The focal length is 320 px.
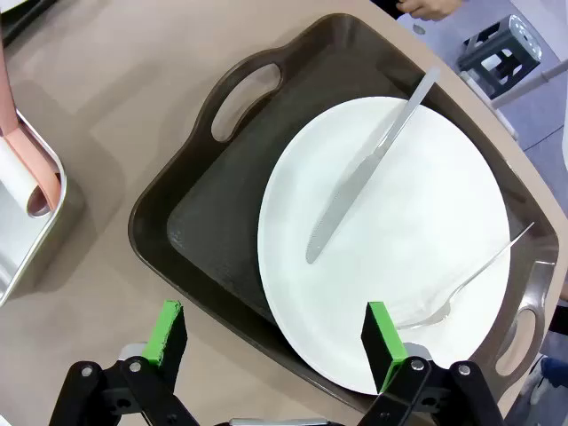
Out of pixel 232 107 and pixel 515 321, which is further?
pixel 515 321

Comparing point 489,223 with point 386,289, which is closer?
point 386,289

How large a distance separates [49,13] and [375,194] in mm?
391

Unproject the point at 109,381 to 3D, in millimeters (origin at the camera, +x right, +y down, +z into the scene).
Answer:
(-57, 53, 85)

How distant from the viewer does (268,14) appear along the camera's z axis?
27.8 centimetres

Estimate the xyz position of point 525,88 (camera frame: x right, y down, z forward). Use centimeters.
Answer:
(128.5, -69.6, 127.5)

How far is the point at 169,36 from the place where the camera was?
254 mm

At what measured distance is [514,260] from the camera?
295 mm

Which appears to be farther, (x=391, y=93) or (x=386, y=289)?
(x=391, y=93)

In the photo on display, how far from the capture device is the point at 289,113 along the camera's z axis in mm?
265

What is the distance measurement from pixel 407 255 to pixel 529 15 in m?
2.743

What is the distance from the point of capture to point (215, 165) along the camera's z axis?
0.809ft

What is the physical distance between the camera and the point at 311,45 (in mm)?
264

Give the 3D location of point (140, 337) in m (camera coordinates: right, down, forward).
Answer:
(-0.111, 0.091, 0.220)

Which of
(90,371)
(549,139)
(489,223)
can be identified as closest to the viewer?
(90,371)

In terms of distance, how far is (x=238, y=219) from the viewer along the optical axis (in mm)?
245

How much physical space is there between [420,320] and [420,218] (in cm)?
8.7

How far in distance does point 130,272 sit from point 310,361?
0.492 ft

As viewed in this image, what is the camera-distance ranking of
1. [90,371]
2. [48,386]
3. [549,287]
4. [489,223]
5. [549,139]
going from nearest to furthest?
1. [90,371]
2. [48,386]
3. [489,223]
4. [549,287]
5. [549,139]

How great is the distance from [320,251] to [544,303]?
307mm

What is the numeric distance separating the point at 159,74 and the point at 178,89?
0.083 ft

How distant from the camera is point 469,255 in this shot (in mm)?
264

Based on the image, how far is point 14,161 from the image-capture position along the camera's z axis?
0.554 feet
